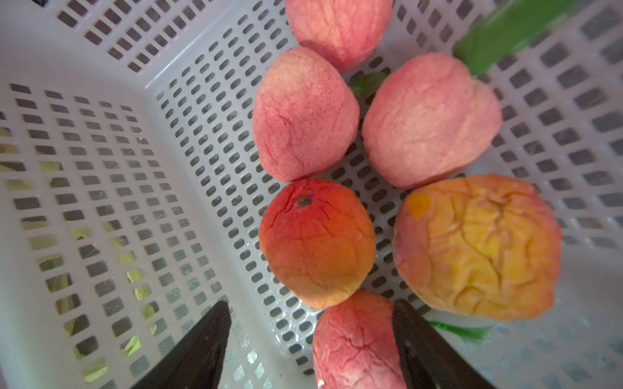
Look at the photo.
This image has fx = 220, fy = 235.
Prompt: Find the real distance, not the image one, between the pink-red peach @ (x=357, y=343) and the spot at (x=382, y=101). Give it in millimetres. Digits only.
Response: 113

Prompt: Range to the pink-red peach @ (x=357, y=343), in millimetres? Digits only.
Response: 109

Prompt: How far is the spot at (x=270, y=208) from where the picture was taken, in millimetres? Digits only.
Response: 129

